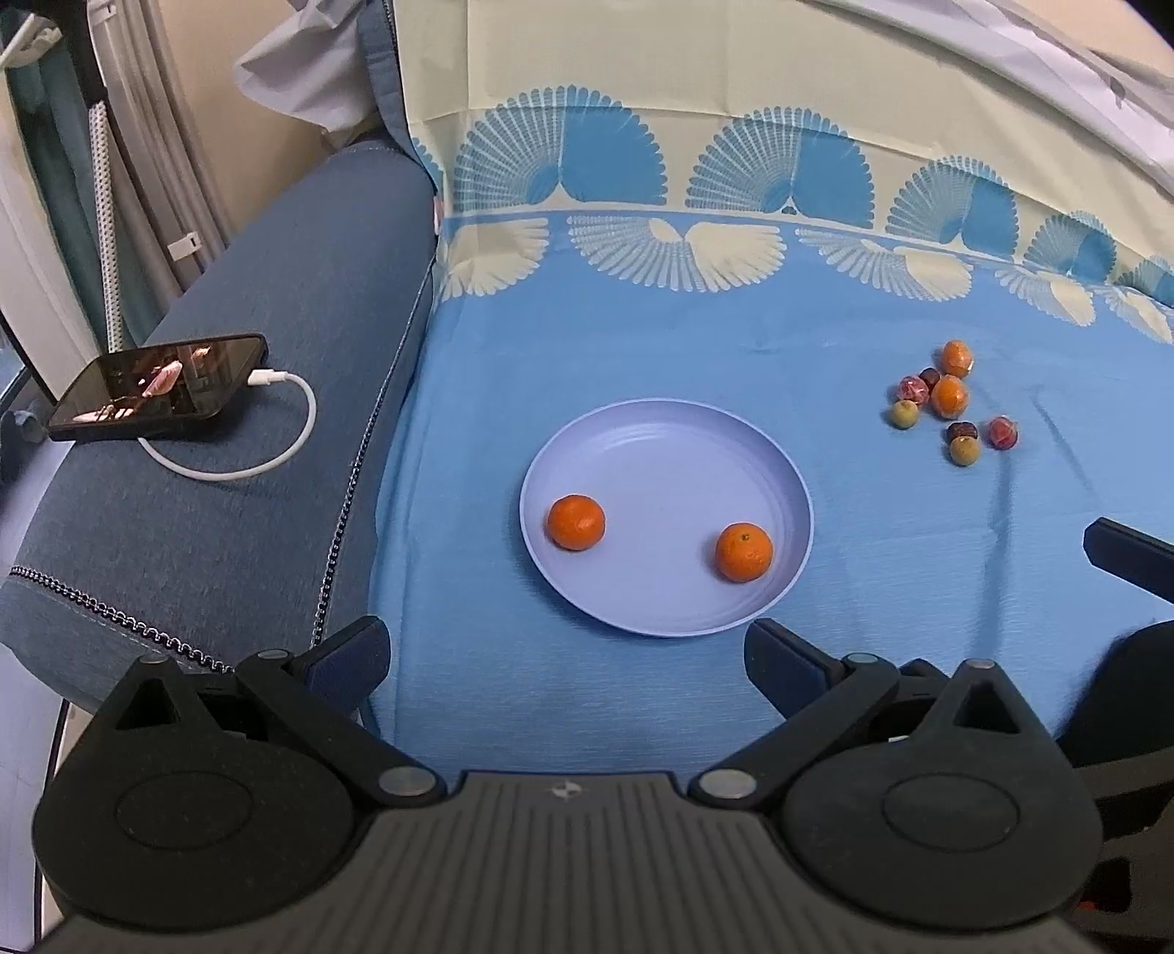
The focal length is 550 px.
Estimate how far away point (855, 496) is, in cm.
38.3
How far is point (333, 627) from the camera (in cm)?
29.3
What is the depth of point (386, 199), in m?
0.495
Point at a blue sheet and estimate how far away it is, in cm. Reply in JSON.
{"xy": [935, 561], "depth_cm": 33.7}
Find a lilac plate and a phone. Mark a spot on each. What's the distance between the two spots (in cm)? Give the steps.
Lilac plate: pixel (674, 472), depth ≈ 40.1 cm
Phone: pixel (161, 389), depth ≈ 24.7 cm
Gap in the image plane ≈ 31.8 cm
Depth gap = 40.1 − 24.7 = 15.4 cm
Total distance = √(gap in the image plane² + depth gap²) = √(31.8² + 15.4²) = 35.3 cm
